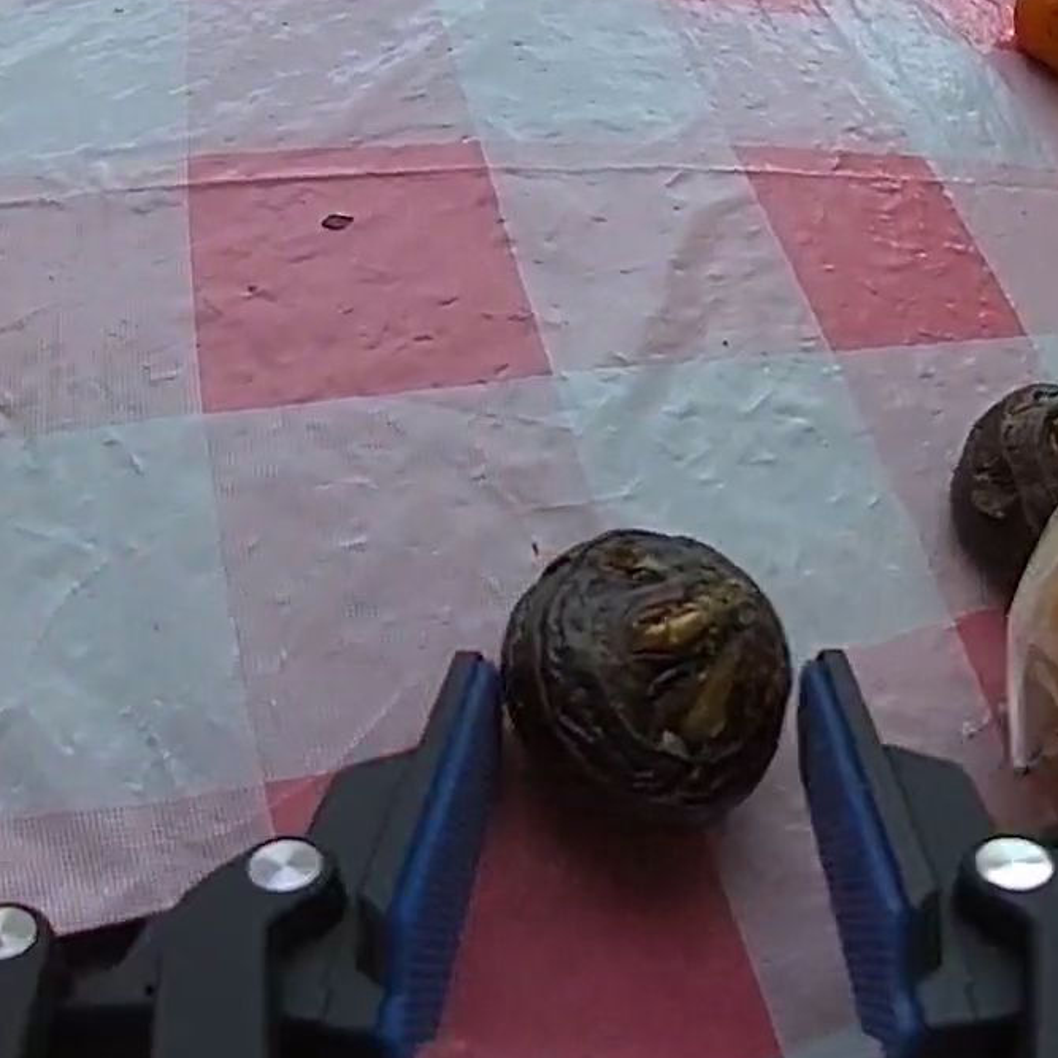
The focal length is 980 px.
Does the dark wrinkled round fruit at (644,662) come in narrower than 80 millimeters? Yes
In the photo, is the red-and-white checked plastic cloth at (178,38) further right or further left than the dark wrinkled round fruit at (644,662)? Left
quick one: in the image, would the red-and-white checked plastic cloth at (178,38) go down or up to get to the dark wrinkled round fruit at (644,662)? Down
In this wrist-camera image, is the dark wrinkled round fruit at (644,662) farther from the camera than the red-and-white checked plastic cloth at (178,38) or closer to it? Closer
